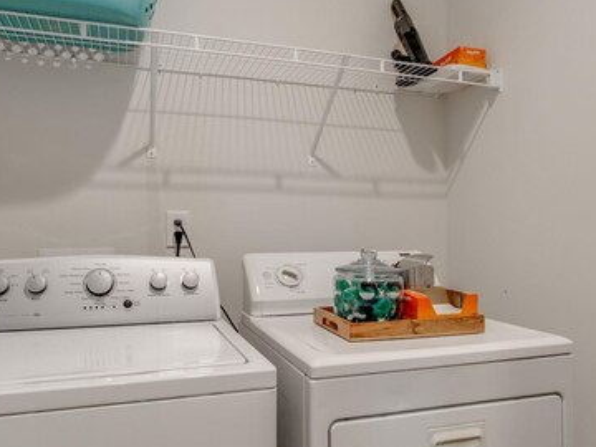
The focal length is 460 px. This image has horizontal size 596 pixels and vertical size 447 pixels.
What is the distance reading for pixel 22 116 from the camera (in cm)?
143

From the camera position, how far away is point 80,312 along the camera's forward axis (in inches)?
44.3

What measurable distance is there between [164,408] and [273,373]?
20cm

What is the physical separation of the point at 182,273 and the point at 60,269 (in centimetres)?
31

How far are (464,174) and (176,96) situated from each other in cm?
115

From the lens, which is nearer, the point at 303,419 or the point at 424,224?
the point at 303,419

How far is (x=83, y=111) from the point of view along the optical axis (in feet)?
4.90

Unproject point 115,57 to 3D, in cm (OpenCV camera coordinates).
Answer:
(-60, -54, 150)

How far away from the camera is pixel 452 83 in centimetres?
177

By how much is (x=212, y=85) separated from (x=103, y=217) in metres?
0.60

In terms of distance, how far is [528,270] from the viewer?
1.58m

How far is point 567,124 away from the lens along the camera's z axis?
145 cm

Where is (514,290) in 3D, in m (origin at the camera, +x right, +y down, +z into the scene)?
(0.74, 0.24, 1.64)

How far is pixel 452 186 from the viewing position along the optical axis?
1962 mm

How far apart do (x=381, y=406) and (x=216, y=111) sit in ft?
3.81

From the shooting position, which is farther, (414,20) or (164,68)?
(414,20)

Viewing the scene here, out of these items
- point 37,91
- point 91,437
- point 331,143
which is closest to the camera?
point 91,437

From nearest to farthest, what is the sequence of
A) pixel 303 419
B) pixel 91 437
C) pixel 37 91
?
pixel 91 437 → pixel 303 419 → pixel 37 91

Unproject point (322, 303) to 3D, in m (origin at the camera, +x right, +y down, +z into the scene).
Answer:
(0.07, 0.25, 1.41)

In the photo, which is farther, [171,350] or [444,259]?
[444,259]

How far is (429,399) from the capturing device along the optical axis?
36.8 inches

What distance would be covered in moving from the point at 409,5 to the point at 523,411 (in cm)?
159

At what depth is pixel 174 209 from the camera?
1.58m
